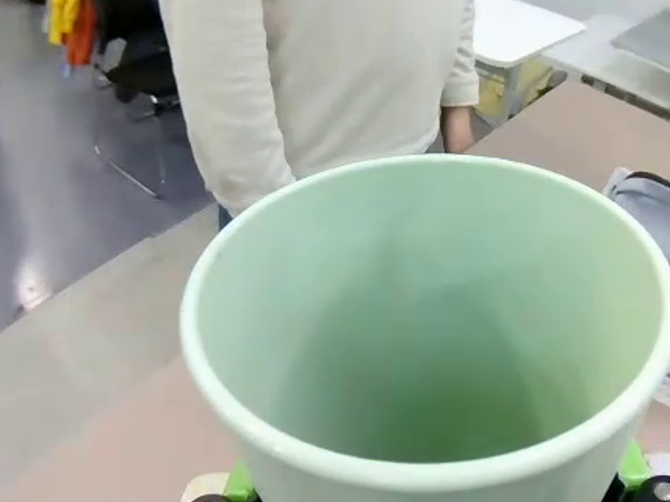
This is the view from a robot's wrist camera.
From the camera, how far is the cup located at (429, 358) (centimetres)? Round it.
14 centimetres.

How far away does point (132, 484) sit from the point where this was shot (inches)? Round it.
15 inches.

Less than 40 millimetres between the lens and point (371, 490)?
No.

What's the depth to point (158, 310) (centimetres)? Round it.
174 centimetres.

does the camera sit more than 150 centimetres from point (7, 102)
Yes.

